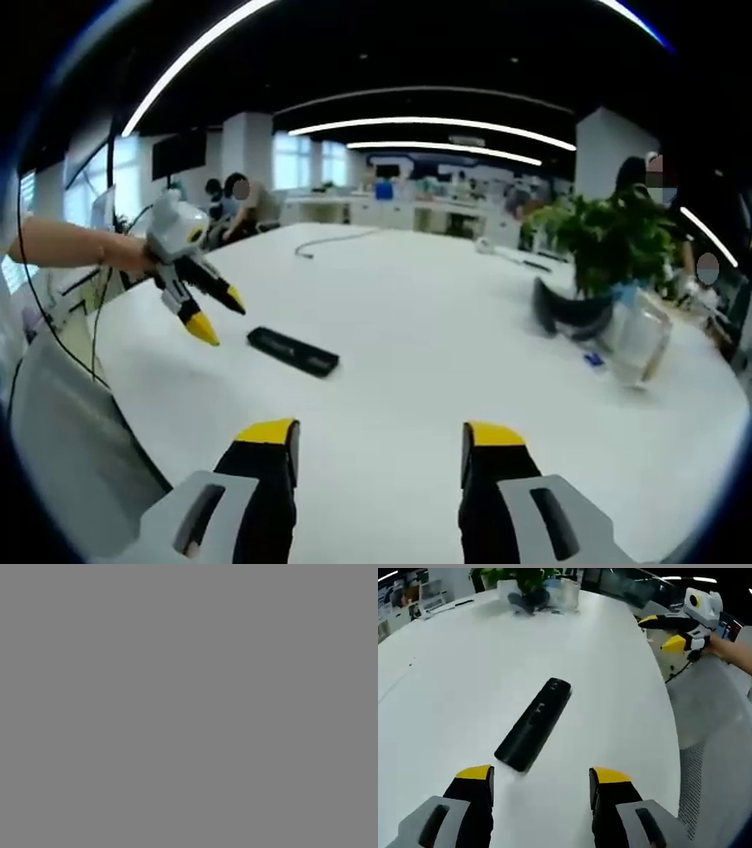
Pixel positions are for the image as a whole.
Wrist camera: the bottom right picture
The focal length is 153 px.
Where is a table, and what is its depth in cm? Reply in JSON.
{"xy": [435, 694], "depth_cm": 22.0}
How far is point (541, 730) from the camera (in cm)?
18.3
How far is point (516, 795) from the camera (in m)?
0.135
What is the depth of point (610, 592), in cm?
412.2
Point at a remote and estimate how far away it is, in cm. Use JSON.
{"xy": [534, 723], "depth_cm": 18.6}
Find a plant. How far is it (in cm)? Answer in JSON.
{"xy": [519, 569], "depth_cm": 44.3}
